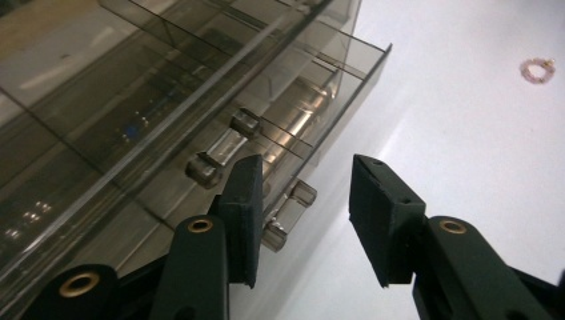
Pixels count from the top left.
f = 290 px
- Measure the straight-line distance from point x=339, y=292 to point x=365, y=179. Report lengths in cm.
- 11 centimeters
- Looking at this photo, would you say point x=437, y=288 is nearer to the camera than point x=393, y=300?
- yes
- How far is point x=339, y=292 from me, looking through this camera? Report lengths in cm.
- 17 centimeters
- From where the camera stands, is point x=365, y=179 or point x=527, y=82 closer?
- point x=365, y=179
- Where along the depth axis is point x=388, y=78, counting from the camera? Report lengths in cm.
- 25 centimeters
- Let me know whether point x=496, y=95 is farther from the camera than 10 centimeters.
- yes
